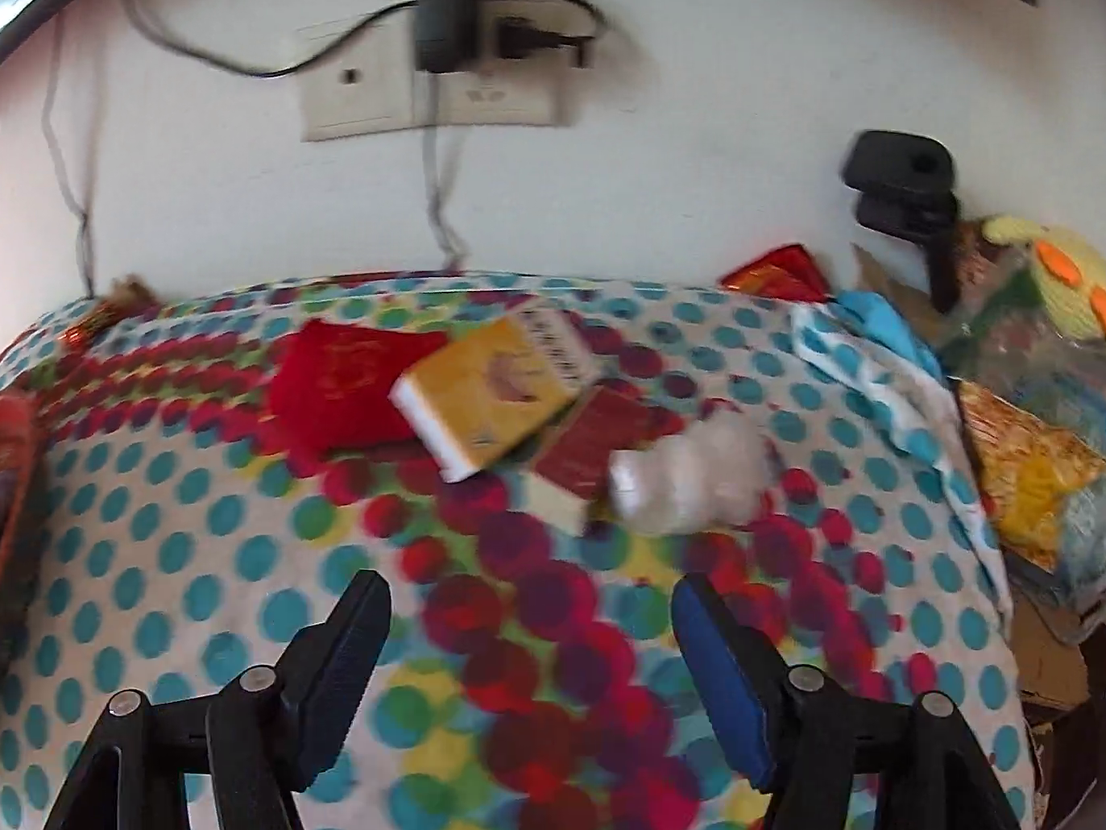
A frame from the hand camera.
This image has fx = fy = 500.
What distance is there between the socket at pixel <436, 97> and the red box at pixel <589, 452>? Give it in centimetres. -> About 23.6 centimetres.
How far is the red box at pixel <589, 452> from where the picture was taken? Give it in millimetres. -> About 202 millimetres.
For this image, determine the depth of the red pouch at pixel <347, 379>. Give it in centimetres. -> About 21.7 centimetres.
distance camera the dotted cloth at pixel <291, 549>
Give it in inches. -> About 7.9 inches.
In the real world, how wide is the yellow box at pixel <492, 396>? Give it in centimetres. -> About 5.4 centimetres.
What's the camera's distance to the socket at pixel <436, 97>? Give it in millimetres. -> About 245 millimetres.
